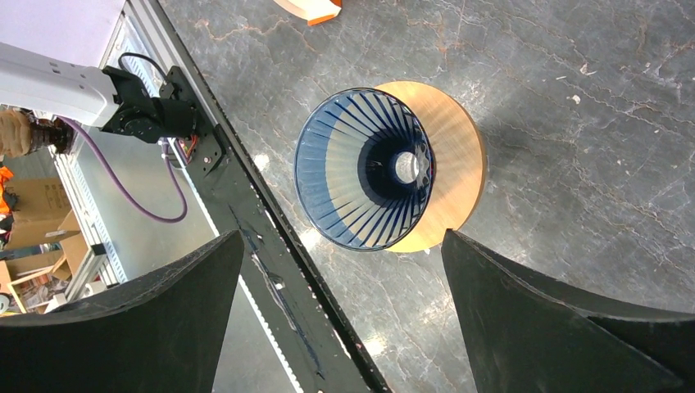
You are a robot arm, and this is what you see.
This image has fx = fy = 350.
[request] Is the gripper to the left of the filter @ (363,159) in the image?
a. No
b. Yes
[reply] b.
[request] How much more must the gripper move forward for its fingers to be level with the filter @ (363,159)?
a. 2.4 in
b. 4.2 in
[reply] b.
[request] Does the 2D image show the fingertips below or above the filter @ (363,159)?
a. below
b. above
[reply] a.
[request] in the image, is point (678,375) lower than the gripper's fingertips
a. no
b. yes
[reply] b.
